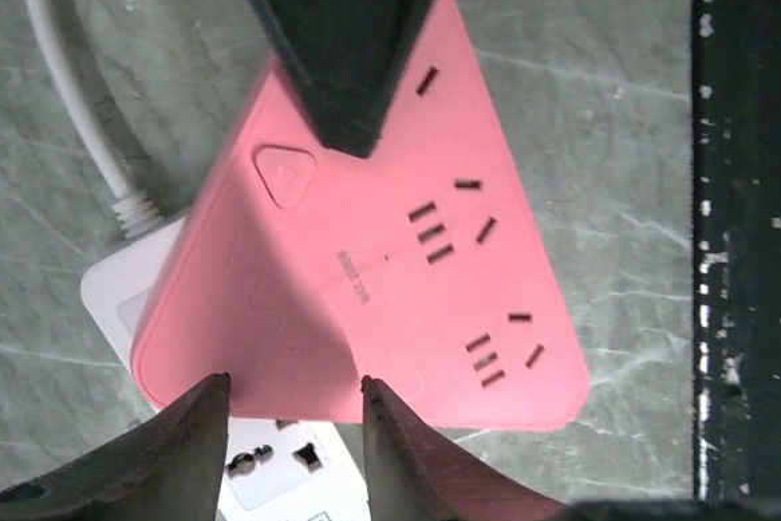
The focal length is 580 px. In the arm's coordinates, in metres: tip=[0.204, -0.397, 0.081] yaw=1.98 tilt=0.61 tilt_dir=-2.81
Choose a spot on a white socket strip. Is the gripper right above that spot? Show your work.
White socket strip: pixel (287, 510)
Spot straight below the gripper: (293, 382)
Error right in the image ~ -0.002 m
Error up in the image ~ -0.058 m
Image right, in the arm's axes = (cos(yaw), sin(yaw)) = (cos(1.98), sin(1.98)) = (-0.398, 0.917)
Image up, in the arm's axes = (-sin(yaw), cos(yaw)) = (-0.917, -0.398)
Move = error right * image right + error up * image up = -0.002 * (-0.398, 0.917) + (-0.058) * (-0.917, -0.398) = (0.054, 0.021) m
New position = tip + move = (0.204, -0.397) + (0.054, 0.021) = (0.258, -0.376) m
Length of the move = sqrt(0.054**2 + 0.021**2) = 0.058 m
Lined up (within 0.02 m)? 0.058 >= 0.02, so no
